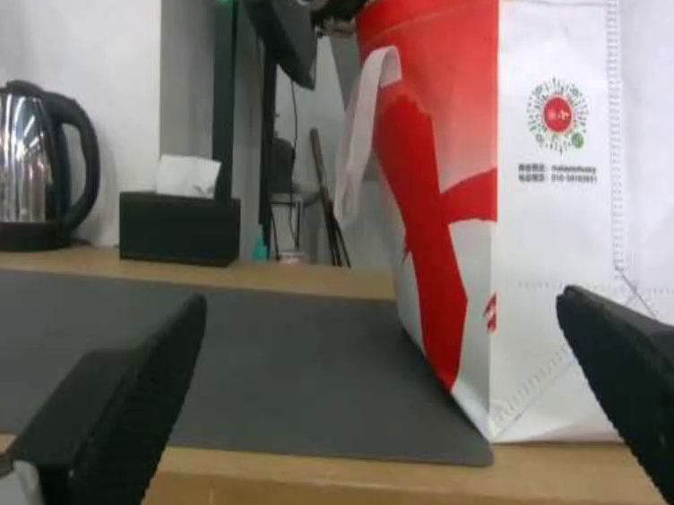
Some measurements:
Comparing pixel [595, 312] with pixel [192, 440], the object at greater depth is pixel [192, 440].
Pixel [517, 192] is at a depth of 306 millimeters.
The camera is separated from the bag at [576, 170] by 304 millimeters.
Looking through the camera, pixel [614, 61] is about 307 millimeters away.
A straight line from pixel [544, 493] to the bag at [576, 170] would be 168 millimeters long.
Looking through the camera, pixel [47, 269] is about 694 millimeters away.
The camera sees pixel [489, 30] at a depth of 310 millimeters.
